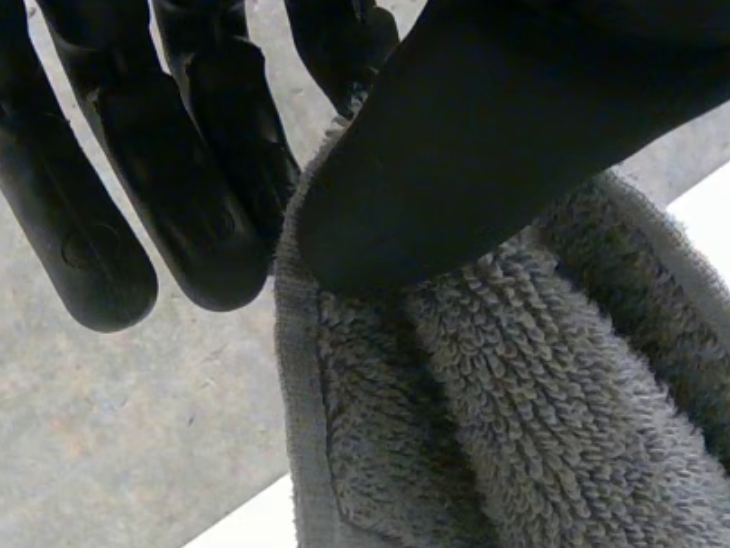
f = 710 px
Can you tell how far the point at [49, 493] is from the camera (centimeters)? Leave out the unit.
61.5

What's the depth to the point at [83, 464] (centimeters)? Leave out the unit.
62.6

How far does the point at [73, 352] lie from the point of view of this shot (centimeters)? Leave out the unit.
62.2

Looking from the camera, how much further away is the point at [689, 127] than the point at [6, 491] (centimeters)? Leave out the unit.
27.4

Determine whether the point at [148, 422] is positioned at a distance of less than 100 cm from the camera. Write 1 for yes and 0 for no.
1

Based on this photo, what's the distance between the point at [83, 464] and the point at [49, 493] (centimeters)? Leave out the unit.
4.0

